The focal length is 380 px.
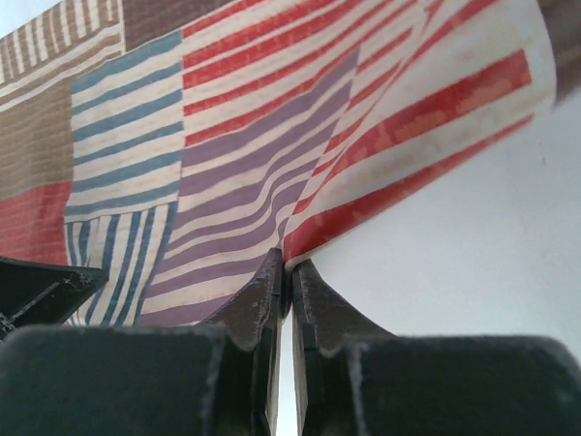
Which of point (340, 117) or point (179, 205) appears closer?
point (340, 117)

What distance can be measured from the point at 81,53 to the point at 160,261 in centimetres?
23.8

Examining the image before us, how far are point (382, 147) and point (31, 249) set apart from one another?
14.92 inches

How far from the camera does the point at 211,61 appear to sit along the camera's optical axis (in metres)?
0.296

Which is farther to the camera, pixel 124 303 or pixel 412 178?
pixel 124 303

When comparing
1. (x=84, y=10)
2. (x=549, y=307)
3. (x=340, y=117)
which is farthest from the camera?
(x=84, y=10)

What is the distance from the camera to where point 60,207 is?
0.379m

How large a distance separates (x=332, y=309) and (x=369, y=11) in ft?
0.719

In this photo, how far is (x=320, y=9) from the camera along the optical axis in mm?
255

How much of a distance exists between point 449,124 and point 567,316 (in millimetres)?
112

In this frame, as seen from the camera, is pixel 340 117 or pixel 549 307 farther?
pixel 340 117

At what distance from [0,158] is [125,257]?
0.845ft

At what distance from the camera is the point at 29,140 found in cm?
41.5

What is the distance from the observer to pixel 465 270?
0.671 feet

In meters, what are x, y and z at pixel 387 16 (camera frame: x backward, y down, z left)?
(-0.231, -0.125, -0.060)

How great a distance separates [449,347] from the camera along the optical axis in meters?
0.033

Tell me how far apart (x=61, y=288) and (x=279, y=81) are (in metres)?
0.218

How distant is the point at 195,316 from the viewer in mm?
290

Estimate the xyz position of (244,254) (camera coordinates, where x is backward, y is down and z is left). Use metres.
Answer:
(-0.276, 0.026, 0.033)

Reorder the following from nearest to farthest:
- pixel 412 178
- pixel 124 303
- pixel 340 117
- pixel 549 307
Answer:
pixel 549 307 → pixel 412 178 → pixel 340 117 → pixel 124 303

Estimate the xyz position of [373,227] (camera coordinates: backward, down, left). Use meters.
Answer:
(-0.229, 0.006, -0.050)

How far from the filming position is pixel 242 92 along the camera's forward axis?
283 mm

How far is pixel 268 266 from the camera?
120mm
